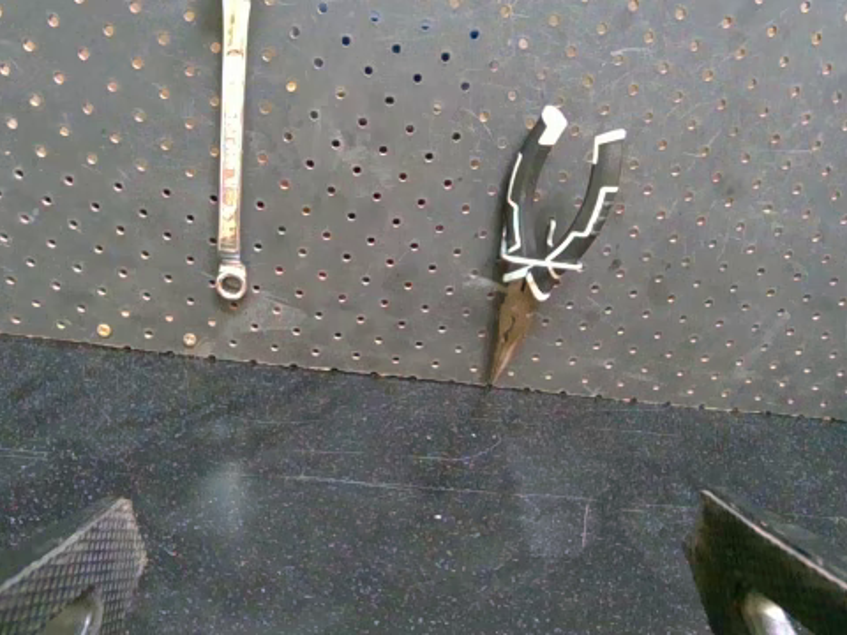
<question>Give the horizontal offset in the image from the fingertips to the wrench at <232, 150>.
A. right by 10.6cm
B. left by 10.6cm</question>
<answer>B. left by 10.6cm</answer>
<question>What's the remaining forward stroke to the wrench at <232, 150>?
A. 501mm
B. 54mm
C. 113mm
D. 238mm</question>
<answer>D. 238mm</answer>
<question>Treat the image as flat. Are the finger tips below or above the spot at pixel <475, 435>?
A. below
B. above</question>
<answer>A. below</answer>
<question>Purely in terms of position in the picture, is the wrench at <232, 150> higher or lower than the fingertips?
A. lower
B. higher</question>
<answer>B. higher</answer>
